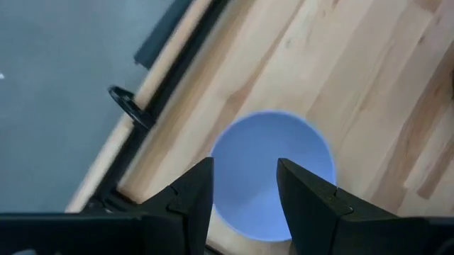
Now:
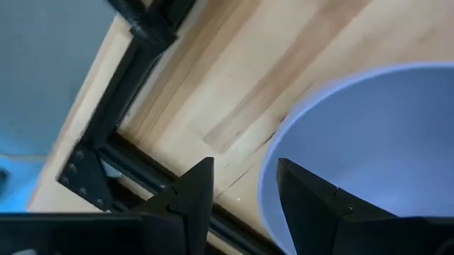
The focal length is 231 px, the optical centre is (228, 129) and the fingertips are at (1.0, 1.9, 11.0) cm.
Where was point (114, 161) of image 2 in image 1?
[115, 207]
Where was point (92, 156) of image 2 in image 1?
[100, 205]
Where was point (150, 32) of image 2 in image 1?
[143, 121]
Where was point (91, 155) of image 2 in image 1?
[99, 205]
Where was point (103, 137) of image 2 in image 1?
[108, 191]
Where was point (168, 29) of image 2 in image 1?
[152, 119]
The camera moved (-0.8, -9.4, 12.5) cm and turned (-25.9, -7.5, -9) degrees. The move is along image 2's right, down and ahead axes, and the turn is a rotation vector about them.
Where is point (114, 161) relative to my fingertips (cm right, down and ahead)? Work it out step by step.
Match in image 1: (115, 207)
Lens distortion: small
Corrected for the turn = (115, 207) rotated by (25.9, 7.5, 9) degrees = (151, 84)
Disparity in y = 84 − 161 = -77 px
Pixels from centre = 84 − 129 = -45 px
Depth = (focal length × move down − pixels from centre × move ahead) ÷ disparity = (231 × (-9.4) − (-45) × 12.5) ÷ (-77) = (-2171.4 − (-562.5)) ÷ (-77) = -1608.9 ÷ (-77) = 20.9 cm
Right of the camera = (x − centre x) × depth ÷ focal length = (114 − 228) × 20.9 ÷ 231 = -10.3 cm
Down from the camera = (y − centre y) × depth ÷ focal length = (161 − 129) × 20.9 ÷ 231 = 2.9 cm
From the fingertips = (right, down, depth) − fingertips = (-10.3, 2.9, 20.9) − (1.0, 1.9, 11.0) = (-11.3, 1.0, 9.9) cm
Between the fingers? no
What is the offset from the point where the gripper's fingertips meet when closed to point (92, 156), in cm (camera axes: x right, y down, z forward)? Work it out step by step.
Match in image 1: (100, 205)
Lens distortion: small
Corrected for the turn = (100, 205) rotated by (25.9, 7.5, 9) degrees = (138, 80)
Disparity in y = 80 − 156 = -76 px
Pixels from centre = 80 − 129 = -49 px
Depth = (focal length × move down − pixels from centre × move ahead) ÷ disparity = (231 × (-9.4) − (-49) × 12.5) ÷ (-76) = (-2171.4 − (-612.5)) ÷ (-76) = -1558.9 ÷ (-76) = 20.5 cm
Right of the camera = (x − centre x) × depth ÷ focal length = (92 − 228) × 20.5 ÷ 231 = -12.1 cm
Down from the camera = (y − centre y) × depth ÷ focal length = (156 − 129) × 20.5 ÷ 231 = 2.4 cm
From the fingertips = (right, down, depth) − fingertips = (-12.1, 2.4, 20.5) − (1.0, 1.9, 11.0) = (-13.1, 0.5, 9.5) cm
Between the fingers? no
